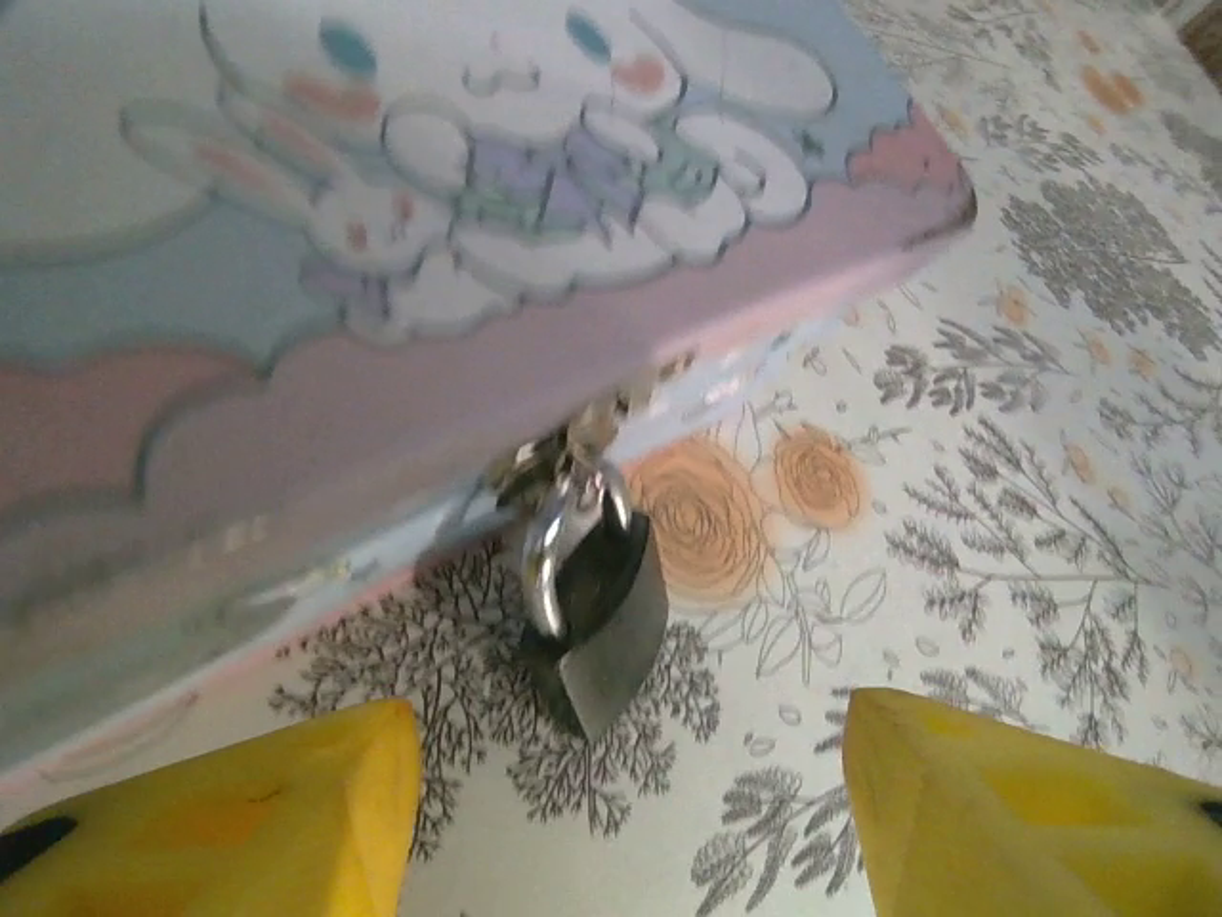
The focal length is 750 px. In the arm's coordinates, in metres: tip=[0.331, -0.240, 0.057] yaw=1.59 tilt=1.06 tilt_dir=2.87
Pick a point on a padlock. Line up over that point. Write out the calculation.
Padlock: at (594, 600)
Spot straight below the gripper: (517, 777)
Error right in the picture ≈ 0.002 m
Error up in the picture ≈ 0.023 m
Picture right, in the arm's axes = (cos(yaw), sin(yaw)) = (cos(1.59), sin(1.59)) = (-0.019, 1.000)
Picture up, in the arm's axes = (-sin(yaw), cos(yaw)) = (-1.000, -0.019)
Move = error right · picture right + error up · picture up = 0.002 · (-0.019, 1.000) + 0.023 · (-1.000, -0.019) = (-0.023, 0.002) m
Goal = tip + move = (0.331, -0.240) + (-0.023, 0.002) = (0.308, -0.238) m
Length of the move = √((-0.023)² + 0.002²) = 0.023 m
Already lined up (within 0.02 m)? 0.023 ≥ 0.02, so no
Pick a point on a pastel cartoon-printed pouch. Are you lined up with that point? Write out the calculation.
Pastel cartoon-printed pouch: at (478, 230)
Spot straight below the gripper: (517, 777)
Error right in the picture ≈ -0.033 m
Error up in the picture ≈ 0.045 m
Picture right, in the arm's axes = (cos(yaw), sin(yaw)) = (cos(1.59), sin(1.59)) = (-0.019, 1.000)
Picture up, in the arm's axes = (-sin(yaw), cos(yaw)) = (-1.000, -0.019)
Move = error right · picture right + error up · picture up = -0.033 · (-0.019, 1.000) + 0.045 · (-1.000, -0.019) = (-0.044, -0.034) m
Goal = tip + move = (0.331, -0.240) + (-0.044, -0.034) = (0.287, -0.274) m
Length of the move = √((-0.044)² + (-0.034)²) = 0.056 m
Lined up (within 0.02 m)? 0.056 ≥ 0.02, so no
